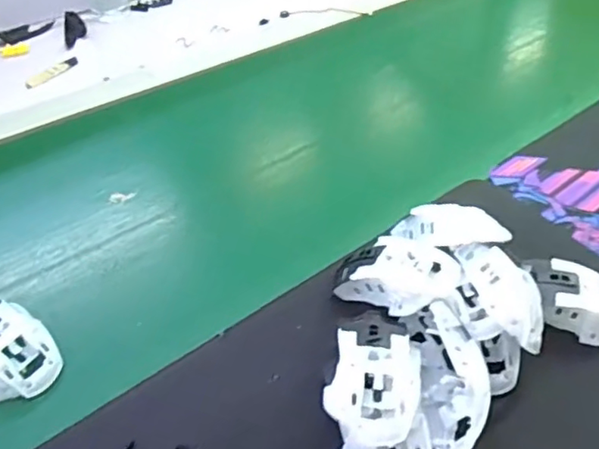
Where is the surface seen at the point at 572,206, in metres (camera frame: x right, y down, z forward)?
(0.292, -0.021, 0.643)

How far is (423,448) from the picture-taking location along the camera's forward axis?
0.425 meters

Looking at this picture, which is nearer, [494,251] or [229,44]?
[494,251]

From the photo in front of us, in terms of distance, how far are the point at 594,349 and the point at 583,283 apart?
0.056m

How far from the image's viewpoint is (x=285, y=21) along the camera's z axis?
0.951 metres

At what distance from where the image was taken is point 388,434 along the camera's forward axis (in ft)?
1.359

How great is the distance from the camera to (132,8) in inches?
38.06

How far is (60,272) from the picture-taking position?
0.576 m

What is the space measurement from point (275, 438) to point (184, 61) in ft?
1.886

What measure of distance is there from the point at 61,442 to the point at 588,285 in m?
0.446

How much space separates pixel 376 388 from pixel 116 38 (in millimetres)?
703

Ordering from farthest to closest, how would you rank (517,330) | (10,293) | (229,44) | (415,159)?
(415,159), (229,44), (10,293), (517,330)

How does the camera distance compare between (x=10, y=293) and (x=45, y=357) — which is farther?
(x=10, y=293)

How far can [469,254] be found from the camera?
0.502 metres

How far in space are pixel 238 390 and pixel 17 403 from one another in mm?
176

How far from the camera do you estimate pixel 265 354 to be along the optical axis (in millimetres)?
501

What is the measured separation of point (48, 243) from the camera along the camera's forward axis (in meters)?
0.619

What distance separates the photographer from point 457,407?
44.2cm

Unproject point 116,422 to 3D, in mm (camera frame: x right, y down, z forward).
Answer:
(-134, 143, 448)

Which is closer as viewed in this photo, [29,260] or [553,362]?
[553,362]

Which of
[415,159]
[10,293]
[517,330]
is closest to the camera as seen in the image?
[517,330]

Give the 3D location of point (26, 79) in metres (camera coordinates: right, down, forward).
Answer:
(-0.373, -0.199, 0.792)

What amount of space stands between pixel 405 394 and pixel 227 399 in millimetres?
141
